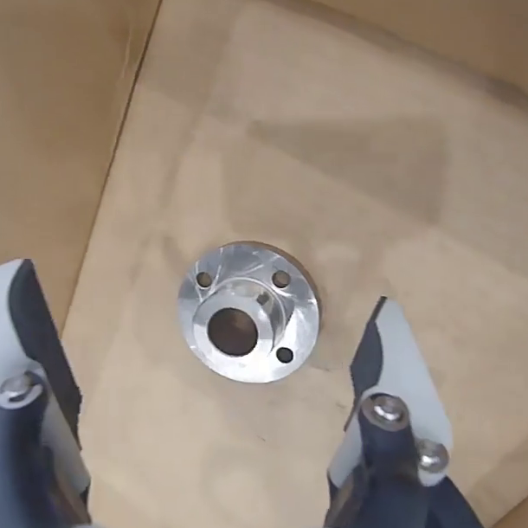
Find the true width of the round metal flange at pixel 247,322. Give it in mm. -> 55
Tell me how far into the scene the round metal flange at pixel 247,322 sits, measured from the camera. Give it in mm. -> 147
